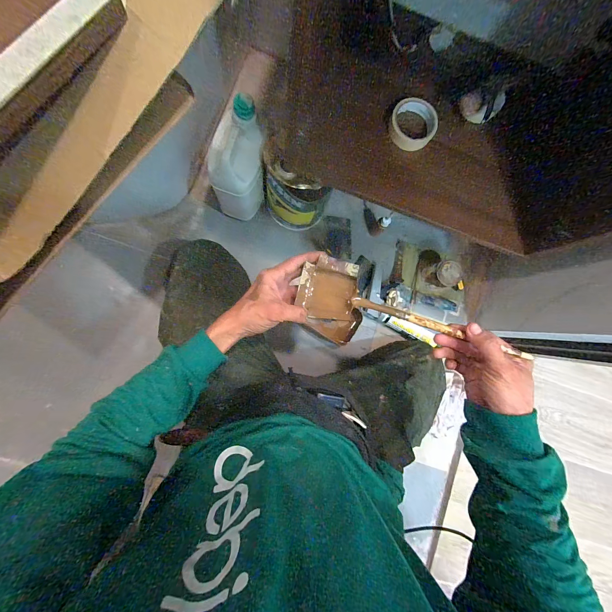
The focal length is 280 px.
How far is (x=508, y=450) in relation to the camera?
0.316 meters

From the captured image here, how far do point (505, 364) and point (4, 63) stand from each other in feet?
1.700

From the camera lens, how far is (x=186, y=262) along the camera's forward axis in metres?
0.581

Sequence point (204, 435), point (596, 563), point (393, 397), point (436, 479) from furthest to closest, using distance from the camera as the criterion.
point (596, 563), point (436, 479), point (393, 397), point (204, 435)

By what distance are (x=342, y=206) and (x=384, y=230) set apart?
0.142 meters

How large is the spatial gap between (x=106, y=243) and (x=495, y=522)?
0.926m

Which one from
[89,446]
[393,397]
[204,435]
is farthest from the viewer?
[393,397]

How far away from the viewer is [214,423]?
436mm

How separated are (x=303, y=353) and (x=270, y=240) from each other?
0.339 metres

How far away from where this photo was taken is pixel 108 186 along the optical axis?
30.0 centimetres

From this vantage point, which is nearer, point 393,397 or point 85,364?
point 393,397

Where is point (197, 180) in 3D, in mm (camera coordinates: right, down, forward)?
(-293, -340, 765)

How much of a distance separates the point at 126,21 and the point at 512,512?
2.027 feet

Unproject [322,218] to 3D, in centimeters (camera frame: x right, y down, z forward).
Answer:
(4.7, -24.3, 78.9)

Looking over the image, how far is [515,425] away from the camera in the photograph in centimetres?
31.6

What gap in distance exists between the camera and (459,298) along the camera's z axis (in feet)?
2.731

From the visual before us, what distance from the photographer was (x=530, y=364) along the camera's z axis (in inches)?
12.62

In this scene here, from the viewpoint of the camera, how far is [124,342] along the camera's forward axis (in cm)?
85.3

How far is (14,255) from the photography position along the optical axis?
0.312 m

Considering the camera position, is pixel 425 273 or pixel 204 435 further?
pixel 425 273

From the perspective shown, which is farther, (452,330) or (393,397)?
(393,397)

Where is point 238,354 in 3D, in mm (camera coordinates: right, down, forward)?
(-120, 85, 502)

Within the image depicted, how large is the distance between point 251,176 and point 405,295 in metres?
0.517
